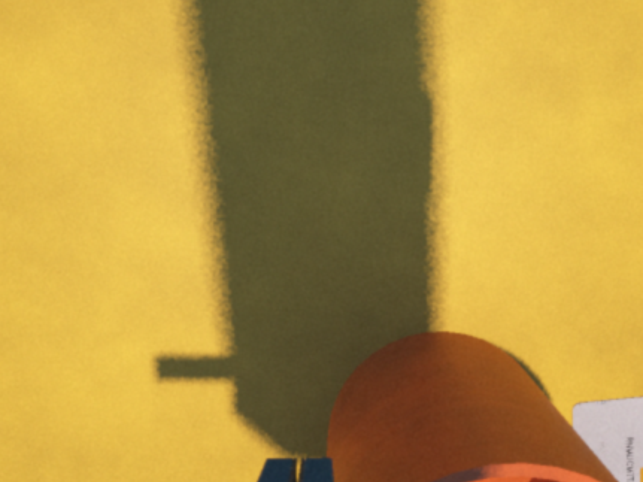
distance camera the spot at pixel (x=352, y=48)
(Unit: centimetres)
=> 19.7 cm
For the spot at pixel (x=585, y=0) and the spot at pixel (x=41, y=427), which is farther from the camera?
=> the spot at pixel (x=41, y=427)
Kindly provide the distance between the spot at pixel (x=369, y=51) and the spot at pixel (x=525, y=282). (Unit: centimetres)
=> 10.3 cm
camera to the spot at pixel (x=91, y=0) distance pls
(Unit: centimetres)
=> 19.8 cm
distance from camera to the spot at pixel (x=424, y=30)? (Unit: centimetres)
=> 19.5 cm
